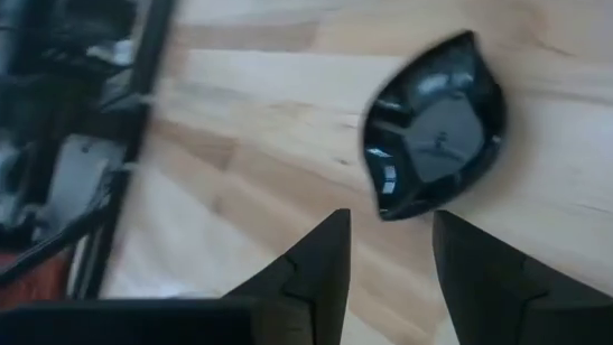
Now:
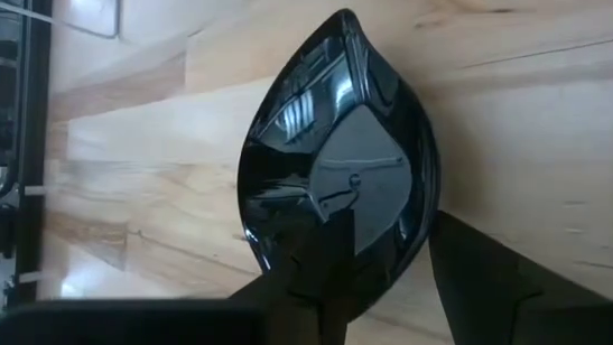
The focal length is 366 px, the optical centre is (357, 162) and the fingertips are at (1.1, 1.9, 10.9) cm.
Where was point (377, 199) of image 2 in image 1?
[453, 151]
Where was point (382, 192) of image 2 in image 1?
[458, 147]
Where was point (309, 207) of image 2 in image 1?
[405, 147]
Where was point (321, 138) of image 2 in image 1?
[424, 106]
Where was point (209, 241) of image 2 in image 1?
[312, 160]
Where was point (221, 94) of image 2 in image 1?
[345, 60]
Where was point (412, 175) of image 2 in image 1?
[484, 139]
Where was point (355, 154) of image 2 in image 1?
[447, 120]
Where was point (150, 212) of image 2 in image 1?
[261, 133]
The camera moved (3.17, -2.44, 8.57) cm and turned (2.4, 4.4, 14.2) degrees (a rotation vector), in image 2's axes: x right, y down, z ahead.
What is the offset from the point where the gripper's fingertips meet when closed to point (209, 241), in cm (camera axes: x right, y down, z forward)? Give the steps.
In image 1: (312, 160)
Lens distortion: small
Without the rotation = (312, 160) rotated by (-2.4, -4.4, -14.2) degrees = (286, 190)
Disparity in x = 286 − 209 = 77 px
Pixels from centre = 286 − 357 = -71 px
Depth = (focal length × move right − pixels from centre × move ahead) / disparity = (366 × 3.17 − (-71) × 8.57) / 77 = (1160.22 − (-608.47)) / 77 = 1768.69 / 77 = 23.0 cm
Right of the camera = (x − centre x) × depth / focal length = (209 − 357) × 23.0 / 366 = -9.3 cm
Down from the camera = (y − centre y) × depth / focal length = (241 − 162) × 23.0 / 366 = 5.0 cm
From the fingertips = (right, down, depth) − fingertips = (-9.3, 5.0, 23.0) − (1.1, 1.9, 10.9) = (-10.4, 3.1, 12.1) cm
Between the fingers? no
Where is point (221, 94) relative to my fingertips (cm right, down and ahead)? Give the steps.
In image 1: (345, 60)
Lens distortion: small
Without the rotation = (345, 60) rotated by (-2.4, -4.4, -14.2) degrees = (295, 85)
Disparity in x = 295 − 221 = 74 px
Pixels from centre = 295 − 357 = -62 px
Depth = (focal length × move right − pixels from centre × move ahead) / disparity = (366 × 3.17 − (-62) × 8.57) / 74 = (1160.22 − (-531.34)) / 74 = 1691.56 / 74 = 22.9 cm
Right of the camera = (x − centre x) × depth / focal length = (221 − 357) × 22.9 / 366 = -8.5 cm
Down from the camera = (y − centre y) × depth / focal length = (94 − 162) × 22.9 / 366 = -4.3 cm
From the fingertips = (right, down, depth) − fingertips = (-8.5, -4.3, 22.9) − (1.1, 1.9, 10.9) = (-9.6, -6.2, 12.0) cm
Between the fingers? no
